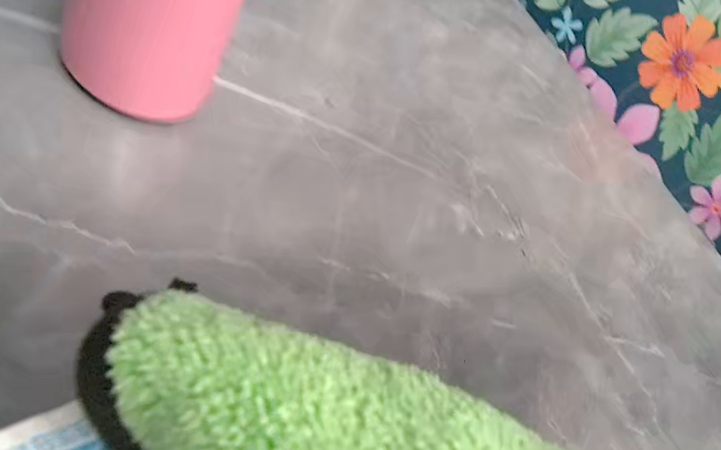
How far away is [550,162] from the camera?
1.616ft

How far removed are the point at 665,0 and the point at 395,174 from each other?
1.255 feet

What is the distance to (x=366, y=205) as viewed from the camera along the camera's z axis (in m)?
0.36

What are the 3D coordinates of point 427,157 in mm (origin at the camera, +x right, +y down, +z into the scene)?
(46, -40, 414)

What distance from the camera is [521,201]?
1.443ft

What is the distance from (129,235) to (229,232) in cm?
4.2

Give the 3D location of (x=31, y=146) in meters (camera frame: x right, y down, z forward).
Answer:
(-0.127, -0.027, 0.285)

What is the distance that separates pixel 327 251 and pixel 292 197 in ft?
0.11

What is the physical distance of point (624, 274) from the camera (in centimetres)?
45.3

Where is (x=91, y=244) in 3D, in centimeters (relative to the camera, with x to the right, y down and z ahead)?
(-10.1, 0.9, 27.0)

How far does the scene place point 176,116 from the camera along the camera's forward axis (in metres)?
0.33

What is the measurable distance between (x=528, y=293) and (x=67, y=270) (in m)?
0.25

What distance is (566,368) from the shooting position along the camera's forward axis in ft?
1.18

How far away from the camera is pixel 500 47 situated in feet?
1.86

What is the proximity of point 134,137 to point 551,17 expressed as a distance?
506mm

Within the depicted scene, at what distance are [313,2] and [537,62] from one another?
24.1cm

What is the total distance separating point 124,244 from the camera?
0.909 ft

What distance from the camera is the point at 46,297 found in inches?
9.84
